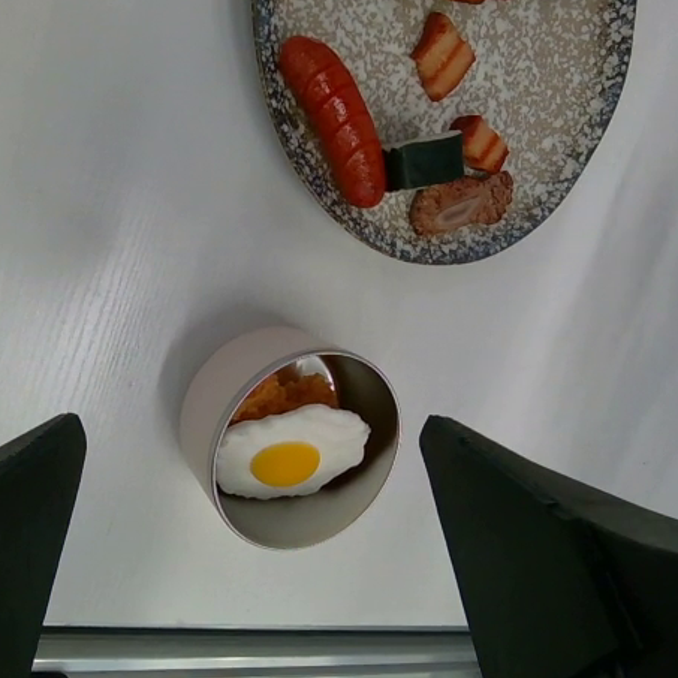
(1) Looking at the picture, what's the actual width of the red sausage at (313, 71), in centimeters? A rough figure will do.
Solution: 3 cm
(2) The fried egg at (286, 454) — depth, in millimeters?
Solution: 321 mm
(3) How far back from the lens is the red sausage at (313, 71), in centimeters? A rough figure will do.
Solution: 28 cm
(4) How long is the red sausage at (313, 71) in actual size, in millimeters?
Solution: 91 mm
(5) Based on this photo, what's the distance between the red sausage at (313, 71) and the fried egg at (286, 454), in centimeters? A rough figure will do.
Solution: 20 cm
